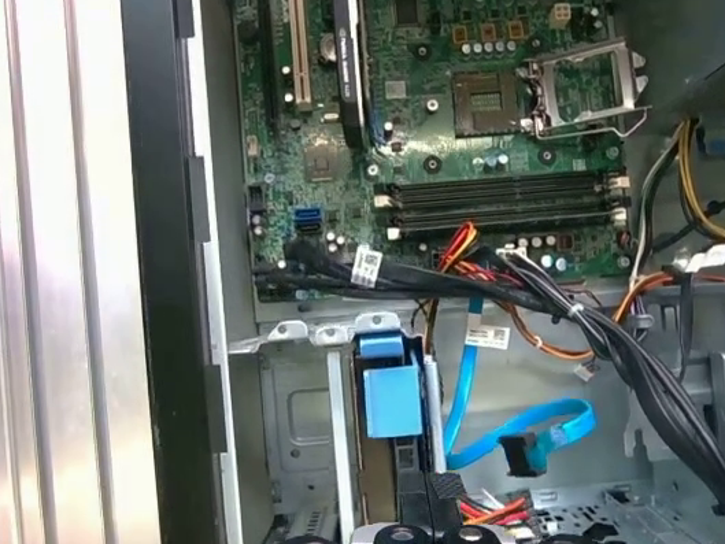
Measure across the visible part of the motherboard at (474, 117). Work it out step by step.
Physical span ~ 23.2 cm
Endpoints: (243, 117), (611, 117)
Apparent span = 611 - 243 = 368 px
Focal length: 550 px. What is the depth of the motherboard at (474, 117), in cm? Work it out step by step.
Depth = focal length * physical span / apparent span = 550 * 23.2 / 368 = 34.7 cm
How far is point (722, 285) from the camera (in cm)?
25.4
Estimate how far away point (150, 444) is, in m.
0.36
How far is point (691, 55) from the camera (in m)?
0.28
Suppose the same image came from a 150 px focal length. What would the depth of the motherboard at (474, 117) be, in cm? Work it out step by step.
Depth = focal length * physical span / apparent span = 150 * 23.2 / 368 = 9.5 cm
